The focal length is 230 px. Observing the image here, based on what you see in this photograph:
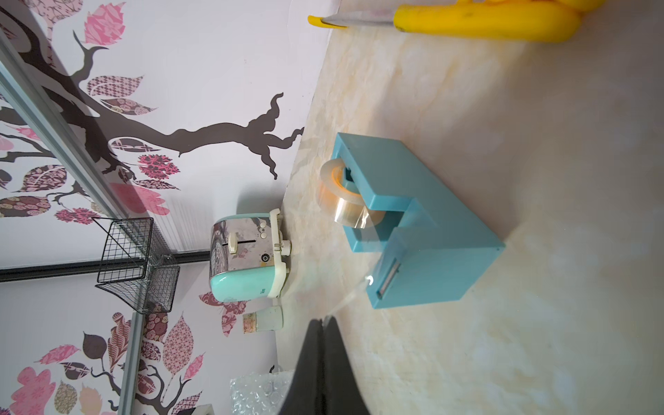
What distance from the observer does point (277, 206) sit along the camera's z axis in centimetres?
78.3

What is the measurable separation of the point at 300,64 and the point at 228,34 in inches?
4.68

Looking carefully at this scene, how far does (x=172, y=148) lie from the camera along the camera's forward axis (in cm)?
51.4

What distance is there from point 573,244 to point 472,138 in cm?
6.8

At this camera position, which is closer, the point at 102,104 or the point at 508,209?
the point at 508,209

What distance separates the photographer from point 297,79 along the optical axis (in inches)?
17.25

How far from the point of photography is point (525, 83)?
0.112 meters

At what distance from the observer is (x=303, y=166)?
48.6 cm

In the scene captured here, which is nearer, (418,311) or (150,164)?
(418,311)

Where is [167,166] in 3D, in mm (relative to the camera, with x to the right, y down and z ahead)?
(-374, -77, 555)

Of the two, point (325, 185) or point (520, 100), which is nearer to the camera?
point (520, 100)

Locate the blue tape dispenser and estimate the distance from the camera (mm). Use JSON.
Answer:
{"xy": [424, 244], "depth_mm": 109}

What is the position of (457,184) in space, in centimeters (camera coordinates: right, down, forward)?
(8.4, -1.0, 14.8)

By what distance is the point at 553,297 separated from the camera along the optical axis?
0.339ft

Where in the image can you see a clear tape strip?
[347,301]

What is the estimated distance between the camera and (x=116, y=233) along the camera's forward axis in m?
0.650

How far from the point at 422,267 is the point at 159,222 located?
2.729 feet

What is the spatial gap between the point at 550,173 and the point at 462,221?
1.62 inches

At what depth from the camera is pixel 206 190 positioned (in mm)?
649
